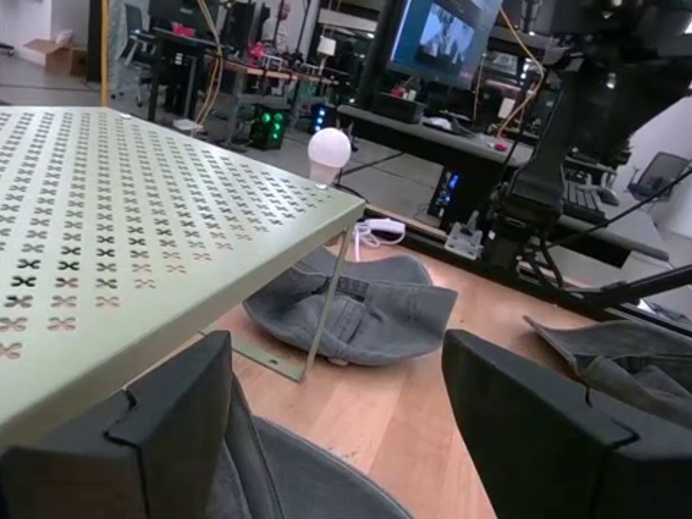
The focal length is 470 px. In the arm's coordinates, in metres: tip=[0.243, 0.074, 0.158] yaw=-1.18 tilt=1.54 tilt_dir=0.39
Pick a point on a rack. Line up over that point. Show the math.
Rack: pixel (159, 216)
Going straight down, the gripper lands at: (316, 400)
Error right in the picture ≈ -0.066 m
Error up in the picture ≈ 0.097 m
Picture right, in the arm's axes = (cos(yaw), sin(yaw)) = (cos(-1.18), sin(-1.18)) = (0.381, -0.925)
Picture up, in the arm's axes = (-sin(yaw), cos(yaw)) = (0.925, 0.381)
Move = error right · picture right + error up · picture up = -0.066 · (0.381, -0.925) + 0.097 · (0.925, 0.381) = (0.065, 0.098) m
Target = tip + move = (0.243, 0.074) + (0.065, 0.098) = (0.308, 0.172) m
Distance to move = √(0.065² + 0.098²) = 0.118 m
Lined up already (within 0.02 m)? 0.118 ≥ 0.02, so no
